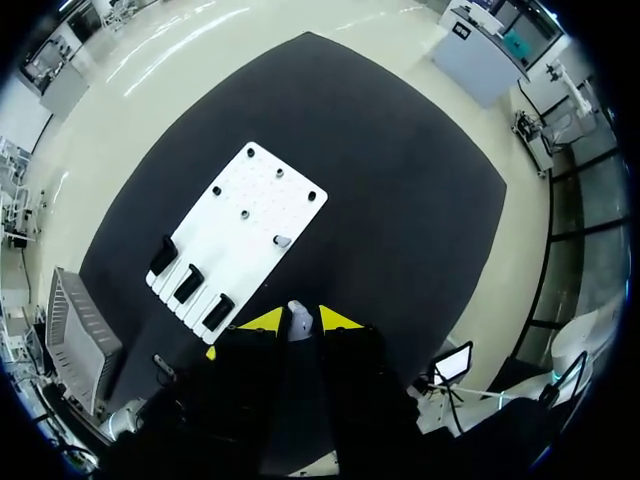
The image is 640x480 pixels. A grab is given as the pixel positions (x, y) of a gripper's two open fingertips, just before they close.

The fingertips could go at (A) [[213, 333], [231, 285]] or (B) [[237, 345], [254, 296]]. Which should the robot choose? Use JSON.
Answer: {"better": "A", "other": "misses"}

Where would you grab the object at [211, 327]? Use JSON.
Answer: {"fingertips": [[211, 300], [233, 320]]}

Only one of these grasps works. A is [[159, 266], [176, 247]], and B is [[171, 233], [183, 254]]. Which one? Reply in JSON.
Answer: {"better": "B", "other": "too_narrow"}

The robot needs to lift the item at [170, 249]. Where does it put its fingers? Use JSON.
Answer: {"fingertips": [[159, 246], [177, 267]]}

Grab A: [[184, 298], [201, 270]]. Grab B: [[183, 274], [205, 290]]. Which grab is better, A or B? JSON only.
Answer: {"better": "B", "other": "too_narrow"}

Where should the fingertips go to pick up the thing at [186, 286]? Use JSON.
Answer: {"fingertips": [[183, 274], [203, 293]]}

